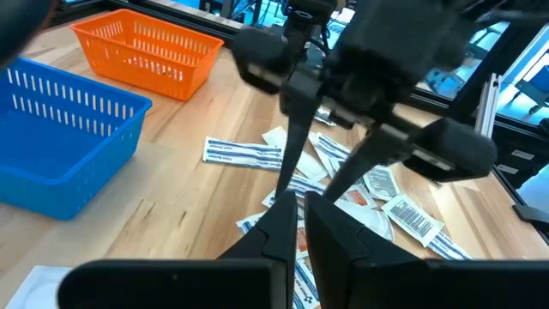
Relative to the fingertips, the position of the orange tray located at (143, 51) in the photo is higher.
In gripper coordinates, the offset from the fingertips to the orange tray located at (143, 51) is 6.5 inches to the left, 2.4 inches up and 9.7 inches forward.
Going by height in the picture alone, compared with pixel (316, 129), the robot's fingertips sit lower.
